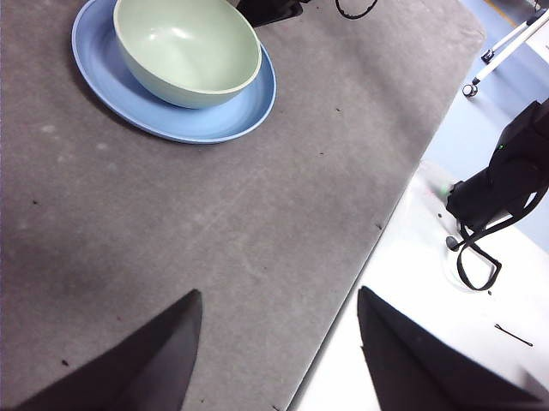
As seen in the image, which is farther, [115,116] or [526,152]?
[526,152]

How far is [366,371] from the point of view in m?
0.354

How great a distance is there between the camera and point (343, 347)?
1.164 ft

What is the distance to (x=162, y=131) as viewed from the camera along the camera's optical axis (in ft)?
1.141

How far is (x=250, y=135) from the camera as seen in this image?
418mm

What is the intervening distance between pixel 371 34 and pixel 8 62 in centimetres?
48.0

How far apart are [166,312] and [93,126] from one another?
29.4 centimetres

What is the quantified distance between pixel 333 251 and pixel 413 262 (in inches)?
4.07

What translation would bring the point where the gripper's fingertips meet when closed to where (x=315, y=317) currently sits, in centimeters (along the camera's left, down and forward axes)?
(-3.0, 7.2, 23.3)

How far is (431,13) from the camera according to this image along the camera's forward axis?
71.6cm

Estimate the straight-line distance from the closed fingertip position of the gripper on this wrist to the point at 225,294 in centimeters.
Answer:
21.7

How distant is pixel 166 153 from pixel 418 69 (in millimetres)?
439

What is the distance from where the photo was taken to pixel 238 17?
0.405 metres

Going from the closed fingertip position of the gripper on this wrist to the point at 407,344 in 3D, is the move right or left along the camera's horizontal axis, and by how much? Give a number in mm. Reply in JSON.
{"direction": "right", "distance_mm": 27}

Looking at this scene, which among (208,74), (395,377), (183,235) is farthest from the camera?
(208,74)

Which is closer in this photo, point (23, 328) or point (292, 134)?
point (23, 328)

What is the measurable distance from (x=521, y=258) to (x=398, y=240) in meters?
0.206

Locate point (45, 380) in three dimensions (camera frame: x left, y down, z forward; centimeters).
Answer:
(15.4, 11.5, 25.5)

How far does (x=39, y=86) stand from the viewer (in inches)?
13.44

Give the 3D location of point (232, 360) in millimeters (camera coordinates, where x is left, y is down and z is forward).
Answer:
(38, 123, 310)

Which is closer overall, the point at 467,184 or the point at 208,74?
the point at 208,74

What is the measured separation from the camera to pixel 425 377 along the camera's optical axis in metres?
0.075

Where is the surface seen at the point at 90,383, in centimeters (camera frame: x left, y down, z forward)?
(3.6, 3.3, 7.4)

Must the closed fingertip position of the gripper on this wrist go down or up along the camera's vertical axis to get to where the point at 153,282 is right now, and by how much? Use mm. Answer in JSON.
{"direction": "down", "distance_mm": 32}

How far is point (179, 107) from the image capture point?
390mm

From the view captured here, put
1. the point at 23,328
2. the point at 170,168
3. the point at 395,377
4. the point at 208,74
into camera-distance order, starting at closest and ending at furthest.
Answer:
1. the point at 395,377
2. the point at 23,328
3. the point at 170,168
4. the point at 208,74

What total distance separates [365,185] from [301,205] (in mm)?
96
